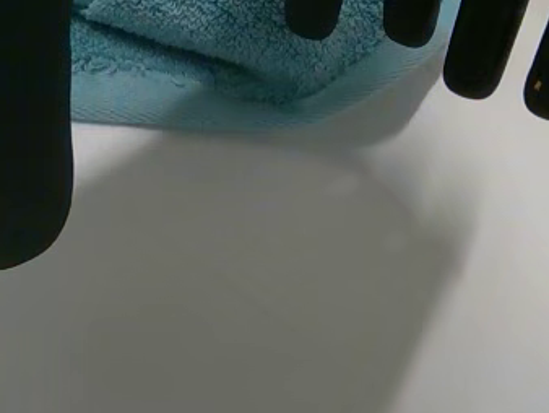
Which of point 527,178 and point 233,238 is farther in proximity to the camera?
point 527,178

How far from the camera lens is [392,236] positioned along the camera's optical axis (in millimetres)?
188

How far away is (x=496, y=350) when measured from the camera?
0.578 feet

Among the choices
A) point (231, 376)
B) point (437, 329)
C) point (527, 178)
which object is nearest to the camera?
point (231, 376)

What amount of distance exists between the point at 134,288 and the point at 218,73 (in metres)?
0.085

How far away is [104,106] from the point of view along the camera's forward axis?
6.85 inches

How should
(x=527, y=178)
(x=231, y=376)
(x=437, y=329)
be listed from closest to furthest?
(x=231, y=376), (x=437, y=329), (x=527, y=178)

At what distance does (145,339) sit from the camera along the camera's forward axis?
5.24 inches

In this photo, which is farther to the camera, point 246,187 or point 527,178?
point 527,178

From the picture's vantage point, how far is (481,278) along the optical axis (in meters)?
0.194

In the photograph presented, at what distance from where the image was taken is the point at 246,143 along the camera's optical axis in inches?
7.37

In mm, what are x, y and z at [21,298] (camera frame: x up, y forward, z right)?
(-18, 127, -49)

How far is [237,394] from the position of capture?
0.440 feet

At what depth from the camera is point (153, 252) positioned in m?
0.148

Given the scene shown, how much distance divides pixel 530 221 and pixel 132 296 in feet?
0.500

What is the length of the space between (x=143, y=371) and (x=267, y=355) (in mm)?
28

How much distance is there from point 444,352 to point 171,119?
98 millimetres

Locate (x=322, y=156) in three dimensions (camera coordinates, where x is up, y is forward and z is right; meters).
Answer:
(0.015, 0.198, 0.015)

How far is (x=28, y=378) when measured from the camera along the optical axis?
0.119m

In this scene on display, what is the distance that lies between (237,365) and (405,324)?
5.1cm

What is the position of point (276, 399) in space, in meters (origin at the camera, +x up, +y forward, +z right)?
(-0.041, 0.137, 0.001)

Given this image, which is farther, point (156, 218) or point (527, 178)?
point (527, 178)

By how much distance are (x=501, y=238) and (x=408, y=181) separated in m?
0.038
